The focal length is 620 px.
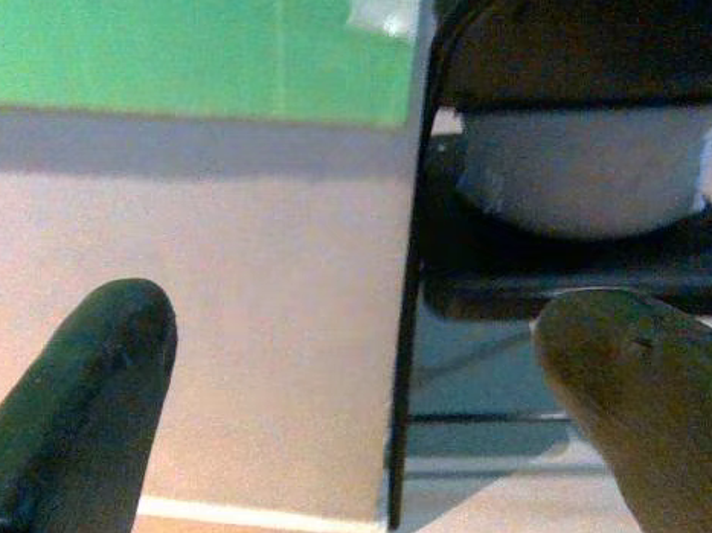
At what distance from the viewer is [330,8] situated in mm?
368

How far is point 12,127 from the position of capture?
0.440 meters

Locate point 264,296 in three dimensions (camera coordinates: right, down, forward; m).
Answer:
(-0.079, 0.026, 0.527)

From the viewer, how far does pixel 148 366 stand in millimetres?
82

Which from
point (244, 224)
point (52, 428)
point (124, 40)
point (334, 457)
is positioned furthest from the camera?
point (334, 457)

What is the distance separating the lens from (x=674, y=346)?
3.11 inches

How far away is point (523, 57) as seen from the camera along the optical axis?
51.1 cm

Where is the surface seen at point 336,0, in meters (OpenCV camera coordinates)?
(-0.012, -0.155, 0.365)

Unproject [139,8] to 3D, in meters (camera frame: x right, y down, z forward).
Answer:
(-0.131, -0.157, 0.371)

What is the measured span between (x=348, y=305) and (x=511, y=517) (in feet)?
1.670

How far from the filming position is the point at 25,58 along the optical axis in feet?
1.297

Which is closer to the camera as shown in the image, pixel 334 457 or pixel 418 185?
pixel 418 185

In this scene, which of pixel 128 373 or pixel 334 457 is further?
pixel 334 457

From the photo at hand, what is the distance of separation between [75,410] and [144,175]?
422 millimetres

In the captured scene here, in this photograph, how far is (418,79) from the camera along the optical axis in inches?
16.51

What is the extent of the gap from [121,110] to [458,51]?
10.44 inches

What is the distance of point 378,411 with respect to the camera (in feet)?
2.041

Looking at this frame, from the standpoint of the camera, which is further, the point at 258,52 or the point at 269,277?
the point at 269,277

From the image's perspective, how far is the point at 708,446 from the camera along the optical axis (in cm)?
7.1

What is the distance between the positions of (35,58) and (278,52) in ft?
0.528

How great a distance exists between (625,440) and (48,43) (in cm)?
41.7

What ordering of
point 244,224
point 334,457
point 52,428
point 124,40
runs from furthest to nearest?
point 334,457 → point 244,224 → point 124,40 → point 52,428

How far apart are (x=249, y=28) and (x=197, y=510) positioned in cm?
61.0
